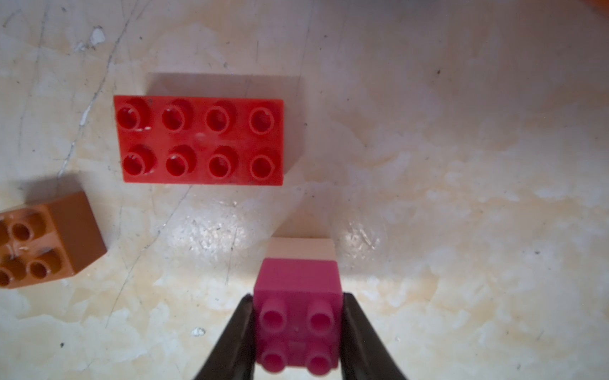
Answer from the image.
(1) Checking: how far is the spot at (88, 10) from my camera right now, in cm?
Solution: 9.4
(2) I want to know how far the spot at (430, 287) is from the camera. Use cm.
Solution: 13.5
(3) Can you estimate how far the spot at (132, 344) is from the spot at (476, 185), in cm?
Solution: 20.1
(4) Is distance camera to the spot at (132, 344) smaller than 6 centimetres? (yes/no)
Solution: no
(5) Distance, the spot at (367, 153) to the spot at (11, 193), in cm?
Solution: 17.4
